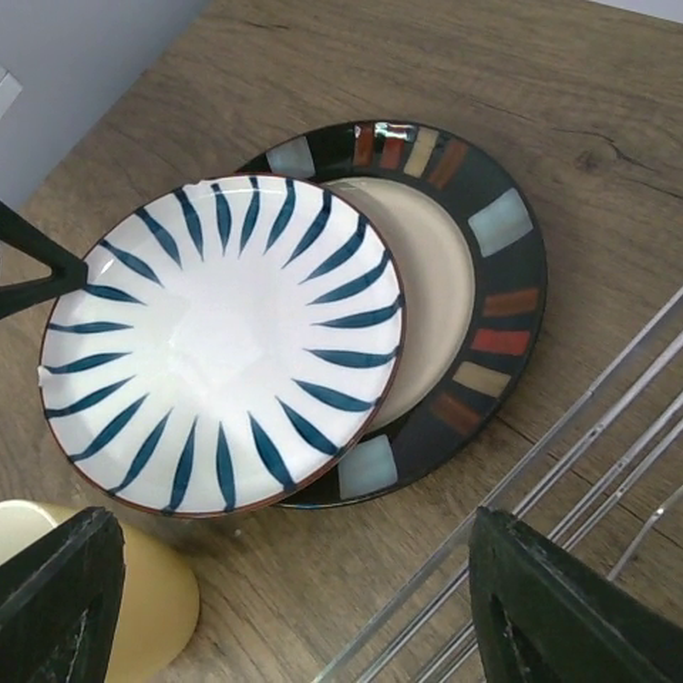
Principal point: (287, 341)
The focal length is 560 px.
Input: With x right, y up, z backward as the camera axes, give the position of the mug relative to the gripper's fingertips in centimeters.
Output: (-5.8, -8.3, -14.8)
